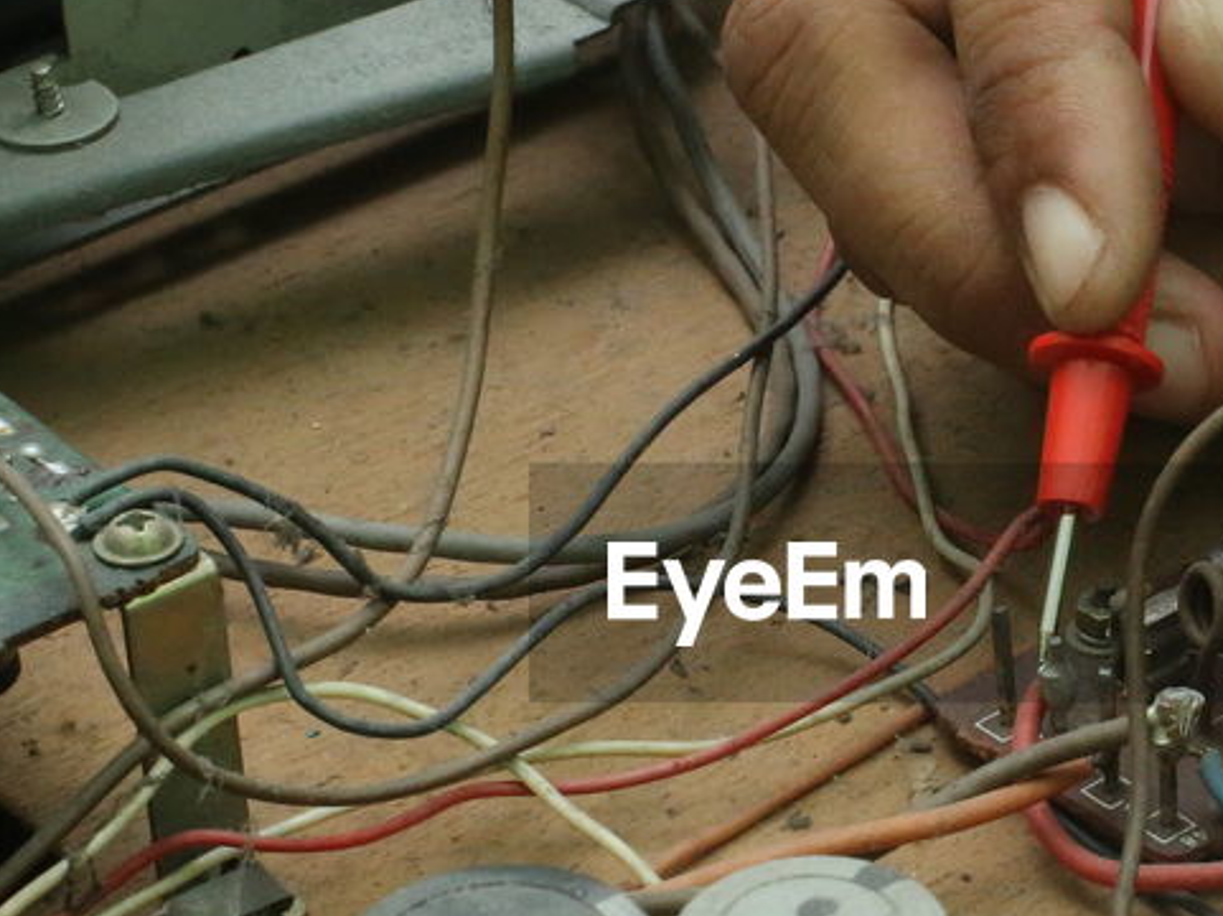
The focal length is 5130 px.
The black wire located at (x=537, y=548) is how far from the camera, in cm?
64.0 centimeters
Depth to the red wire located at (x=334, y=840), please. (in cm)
59.6 centimeters
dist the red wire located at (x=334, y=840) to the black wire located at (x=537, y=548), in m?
0.059 meters
